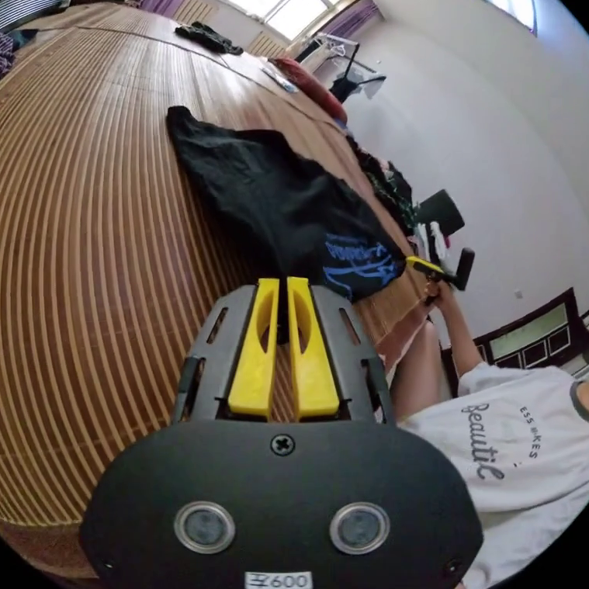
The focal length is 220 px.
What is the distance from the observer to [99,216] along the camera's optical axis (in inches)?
7.55

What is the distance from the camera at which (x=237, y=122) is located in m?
0.509

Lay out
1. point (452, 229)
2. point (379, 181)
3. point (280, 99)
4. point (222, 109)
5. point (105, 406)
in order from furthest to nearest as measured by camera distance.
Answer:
point (452, 229), point (379, 181), point (280, 99), point (222, 109), point (105, 406)

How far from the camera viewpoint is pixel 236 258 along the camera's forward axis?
0.327m

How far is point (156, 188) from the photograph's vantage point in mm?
265

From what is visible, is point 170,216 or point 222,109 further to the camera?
point 222,109

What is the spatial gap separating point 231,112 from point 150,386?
28.71 inches

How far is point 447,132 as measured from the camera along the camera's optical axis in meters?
2.511

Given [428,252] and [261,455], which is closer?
[261,455]

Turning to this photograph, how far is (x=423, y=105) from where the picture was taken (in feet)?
8.377

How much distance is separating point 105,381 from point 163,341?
0.251 feet

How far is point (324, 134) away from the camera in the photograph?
1.105 m

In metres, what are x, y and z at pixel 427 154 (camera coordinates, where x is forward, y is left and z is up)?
(2.861, -2.312, 2.308)

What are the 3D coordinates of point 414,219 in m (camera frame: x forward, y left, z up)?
(1.323, -0.824, 0.500)

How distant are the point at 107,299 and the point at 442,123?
179.86 inches

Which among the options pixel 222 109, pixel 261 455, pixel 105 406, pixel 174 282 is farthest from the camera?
pixel 222 109

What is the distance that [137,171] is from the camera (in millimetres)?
247

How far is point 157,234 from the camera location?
247 millimetres

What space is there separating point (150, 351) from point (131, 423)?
7.7 centimetres

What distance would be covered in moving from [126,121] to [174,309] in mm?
376

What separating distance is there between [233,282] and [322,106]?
2009mm

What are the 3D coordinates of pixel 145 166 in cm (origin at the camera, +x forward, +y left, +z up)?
(26.0, 23.5, 20.0)

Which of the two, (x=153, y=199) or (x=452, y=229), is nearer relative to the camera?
(x=153, y=199)
